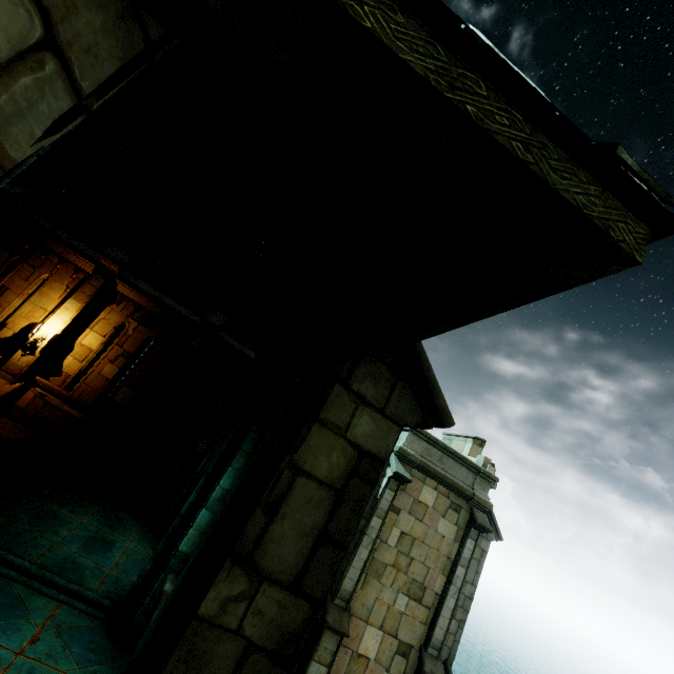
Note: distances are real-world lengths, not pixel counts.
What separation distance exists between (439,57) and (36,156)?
59.9 inches

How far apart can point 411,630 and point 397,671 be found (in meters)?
1.13

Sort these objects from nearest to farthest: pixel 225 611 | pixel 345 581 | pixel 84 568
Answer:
pixel 225 611
pixel 84 568
pixel 345 581

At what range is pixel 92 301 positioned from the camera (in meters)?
10.8

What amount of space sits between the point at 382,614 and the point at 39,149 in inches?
546

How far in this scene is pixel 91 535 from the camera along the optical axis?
257 inches

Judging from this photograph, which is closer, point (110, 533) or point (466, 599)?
point (110, 533)

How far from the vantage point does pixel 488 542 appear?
1250 cm

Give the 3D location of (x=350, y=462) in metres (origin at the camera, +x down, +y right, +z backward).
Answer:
(1.00, 0.10, -2.68)

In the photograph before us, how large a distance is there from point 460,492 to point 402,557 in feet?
10.1

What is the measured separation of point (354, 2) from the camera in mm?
997

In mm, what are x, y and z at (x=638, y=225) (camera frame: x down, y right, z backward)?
(-399, 1084, -1211)

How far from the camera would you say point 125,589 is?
564 cm

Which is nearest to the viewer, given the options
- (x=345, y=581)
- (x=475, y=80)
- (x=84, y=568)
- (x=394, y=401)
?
(x=475, y=80)

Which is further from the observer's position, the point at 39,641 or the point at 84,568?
the point at 84,568

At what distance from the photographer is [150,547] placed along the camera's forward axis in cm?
738

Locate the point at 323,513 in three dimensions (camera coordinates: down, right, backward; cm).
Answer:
(132, -10, -253)

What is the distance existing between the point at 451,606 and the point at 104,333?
14.7 metres

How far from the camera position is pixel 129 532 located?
294 inches

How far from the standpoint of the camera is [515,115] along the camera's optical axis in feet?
3.68

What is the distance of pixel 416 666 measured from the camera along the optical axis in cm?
1080

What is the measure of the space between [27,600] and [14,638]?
2.19 feet

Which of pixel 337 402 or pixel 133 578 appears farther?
pixel 133 578
